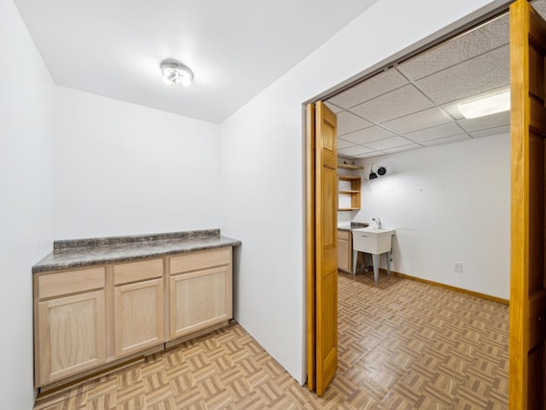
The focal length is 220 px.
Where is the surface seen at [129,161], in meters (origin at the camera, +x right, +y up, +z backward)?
(-1.49, 0.46, -2.40)

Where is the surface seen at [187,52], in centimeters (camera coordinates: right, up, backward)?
(-59, 108, -160)

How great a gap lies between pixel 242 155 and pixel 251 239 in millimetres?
905

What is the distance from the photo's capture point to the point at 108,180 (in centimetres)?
230

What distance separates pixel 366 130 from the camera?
2.76m

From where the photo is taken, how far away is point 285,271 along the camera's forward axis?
1800 millimetres

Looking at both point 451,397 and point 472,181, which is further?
point 472,181

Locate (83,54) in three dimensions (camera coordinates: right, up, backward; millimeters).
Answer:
(-1339, 1071, -1649)

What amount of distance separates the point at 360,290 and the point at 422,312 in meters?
0.88

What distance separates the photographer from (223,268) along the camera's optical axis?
239 centimetres

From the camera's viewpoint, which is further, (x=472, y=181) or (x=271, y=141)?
(x=472, y=181)

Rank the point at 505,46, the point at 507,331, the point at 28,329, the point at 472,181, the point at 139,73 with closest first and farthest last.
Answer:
the point at 505,46 < the point at 28,329 < the point at 139,73 < the point at 507,331 < the point at 472,181

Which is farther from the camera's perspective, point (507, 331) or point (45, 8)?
point (507, 331)

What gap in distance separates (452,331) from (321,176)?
2.28m

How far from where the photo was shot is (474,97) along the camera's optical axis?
184cm

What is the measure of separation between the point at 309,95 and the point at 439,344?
256cm

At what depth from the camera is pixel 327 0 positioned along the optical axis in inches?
44.6

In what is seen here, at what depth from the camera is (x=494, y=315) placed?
2.46 metres

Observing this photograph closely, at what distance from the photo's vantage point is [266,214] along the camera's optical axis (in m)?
2.03

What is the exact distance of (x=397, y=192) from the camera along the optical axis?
12.8 ft

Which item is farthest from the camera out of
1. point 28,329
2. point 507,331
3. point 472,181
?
point 472,181

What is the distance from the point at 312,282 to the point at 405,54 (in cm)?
147

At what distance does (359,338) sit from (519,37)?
2.42m
